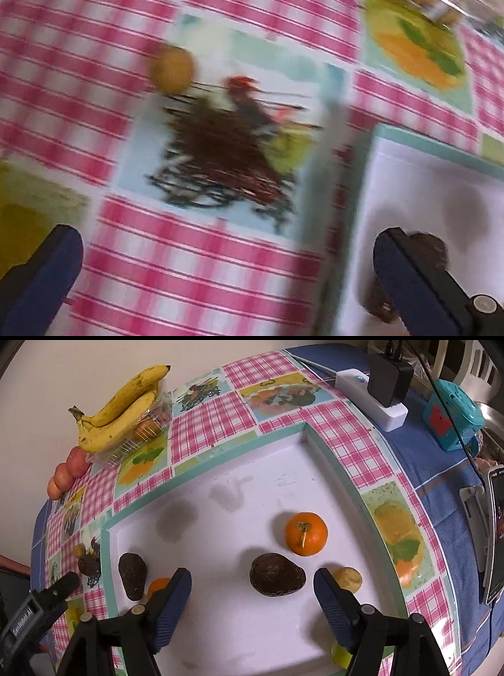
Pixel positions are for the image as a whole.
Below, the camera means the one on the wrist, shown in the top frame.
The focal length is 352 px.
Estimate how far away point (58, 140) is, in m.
0.17
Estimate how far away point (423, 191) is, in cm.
20.3
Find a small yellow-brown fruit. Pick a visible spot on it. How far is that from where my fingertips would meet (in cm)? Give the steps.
Where the fingertips would meet: at (224, 216), depth ≈ 13.1 cm
Small yellow-brown fruit: at (172, 68), depth ≈ 18.0 cm
Forward = object depth - fingertip depth = 18.0 - 13.1 = 4.9 cm
Right of the fingertips ≈ -2.7 cm
Down from the fingertips ≈ -6.4 cm
Distance = sqrt(forward^2 + right^2 + down^2) = sqrt(4.9^2 + (-2.7)^2 + (-6.4)^2) = 8.5 cm
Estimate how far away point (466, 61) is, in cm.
25.8
